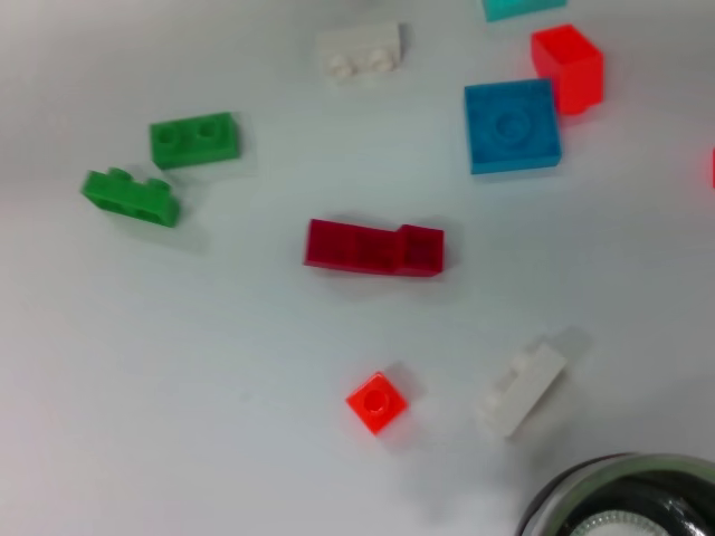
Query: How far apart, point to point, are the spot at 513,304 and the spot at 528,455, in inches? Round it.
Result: 2 in.
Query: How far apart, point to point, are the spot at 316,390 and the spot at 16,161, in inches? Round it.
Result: 6 in.
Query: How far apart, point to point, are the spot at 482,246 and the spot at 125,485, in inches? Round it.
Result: 6 in.
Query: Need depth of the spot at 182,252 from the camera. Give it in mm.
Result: 256 mm.
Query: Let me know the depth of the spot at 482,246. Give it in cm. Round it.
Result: 25 cm.
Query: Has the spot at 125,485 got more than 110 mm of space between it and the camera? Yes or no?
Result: Yes.
